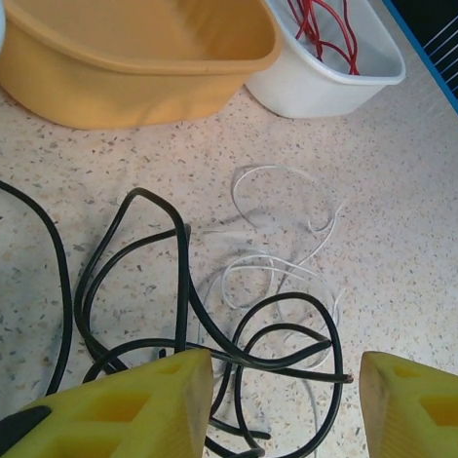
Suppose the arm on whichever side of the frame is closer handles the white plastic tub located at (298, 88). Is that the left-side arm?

no

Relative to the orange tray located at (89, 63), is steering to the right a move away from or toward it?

away from

